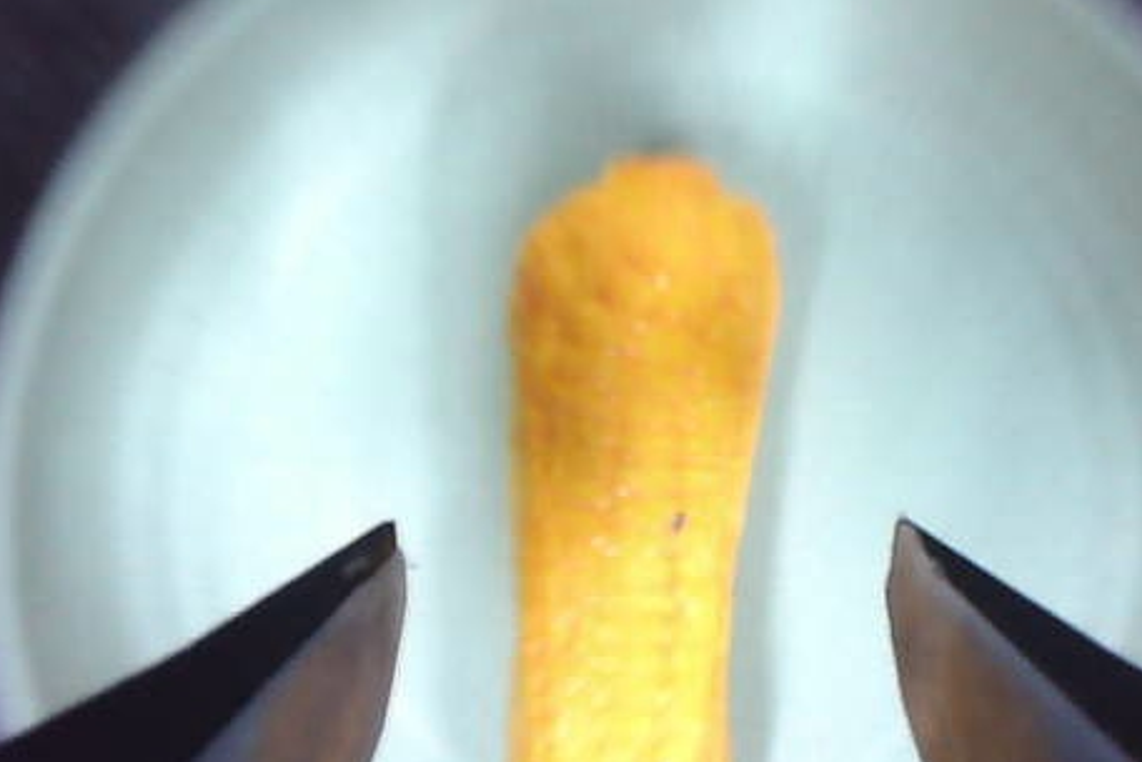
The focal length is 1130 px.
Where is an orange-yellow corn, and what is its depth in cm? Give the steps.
Position in the image: (644, 287)
Opposite edges: (519, 546), (737, 546)
Size in pixels = 737 - 519 = 218 px
True size: about 3.1 cm
Depth = focal length * true size / size in pixels = 1130 * 3.1 / 218 = 16.1 cm
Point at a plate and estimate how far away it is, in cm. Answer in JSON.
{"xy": [1050, 349], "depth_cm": 19.0}
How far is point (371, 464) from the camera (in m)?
0.19
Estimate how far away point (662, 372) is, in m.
0.15
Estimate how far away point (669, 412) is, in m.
0.15
